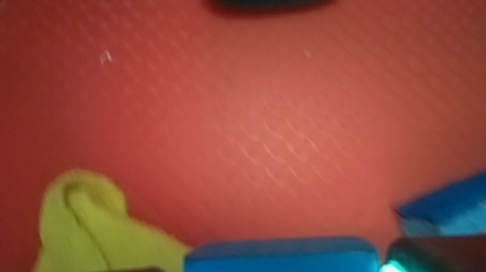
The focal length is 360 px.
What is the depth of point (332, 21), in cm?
17.9
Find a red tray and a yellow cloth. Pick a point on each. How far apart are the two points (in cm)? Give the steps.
Red tray: pixel (238, 125), depth ≈ 17.2 cm
Yellow cloth: pixel (90, 235), depth ≈ 15.4 cm
Gap in the image plane ≈ 8.2 cm
Depth gap = 17.2 − 15.4 = 1.8 cm
Straight-line distance = √(gap in the image plane² + depth gap²) = √(8.2² + 1.8²) = 8.4 cm
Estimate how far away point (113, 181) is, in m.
0.17
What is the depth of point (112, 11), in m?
0.17
